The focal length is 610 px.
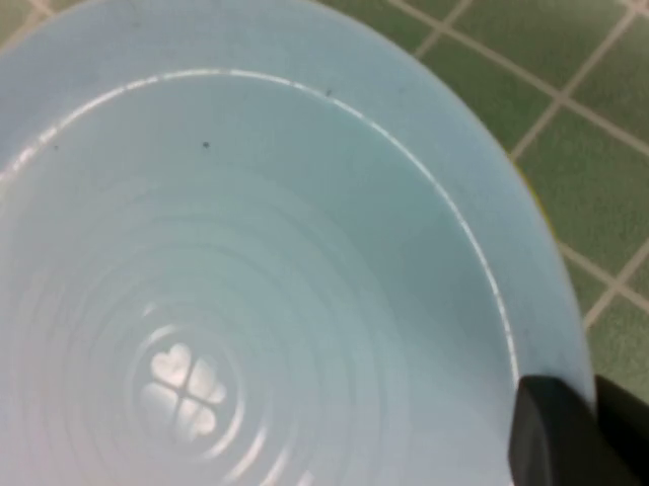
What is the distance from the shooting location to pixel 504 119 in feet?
0.694

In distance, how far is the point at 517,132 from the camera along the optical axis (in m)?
0.210

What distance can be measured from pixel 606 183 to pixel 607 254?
2.4cm

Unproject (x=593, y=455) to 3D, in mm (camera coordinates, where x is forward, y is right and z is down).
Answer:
(84, 37, 28)

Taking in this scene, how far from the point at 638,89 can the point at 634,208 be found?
0.042 metres

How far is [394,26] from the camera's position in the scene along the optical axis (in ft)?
0.750

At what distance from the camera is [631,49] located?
0.688ft

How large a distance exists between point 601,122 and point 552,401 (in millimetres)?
138

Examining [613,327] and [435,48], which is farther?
[435,48]

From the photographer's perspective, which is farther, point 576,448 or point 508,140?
point 508,140

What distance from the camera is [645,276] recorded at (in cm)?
19.3

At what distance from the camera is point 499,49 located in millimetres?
219

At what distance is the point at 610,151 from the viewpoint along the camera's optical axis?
8.03 inches

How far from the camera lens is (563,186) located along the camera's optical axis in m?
0.204

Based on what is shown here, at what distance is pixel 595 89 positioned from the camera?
0.687 feet

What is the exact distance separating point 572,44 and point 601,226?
0.066m

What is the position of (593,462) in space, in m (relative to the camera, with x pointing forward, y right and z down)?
(0.082, 0.037, 0.028)

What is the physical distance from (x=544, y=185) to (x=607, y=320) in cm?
4.8

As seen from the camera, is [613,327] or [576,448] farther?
[613,327]

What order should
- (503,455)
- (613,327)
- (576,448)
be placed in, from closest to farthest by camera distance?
(576,448)
(503,455)
(613,327)

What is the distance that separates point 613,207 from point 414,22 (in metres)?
0.096

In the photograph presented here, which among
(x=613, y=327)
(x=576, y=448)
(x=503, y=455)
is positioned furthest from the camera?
(x=613, y=327)

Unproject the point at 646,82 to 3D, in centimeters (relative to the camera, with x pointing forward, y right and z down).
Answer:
(20.7, 11.0, -5.6)
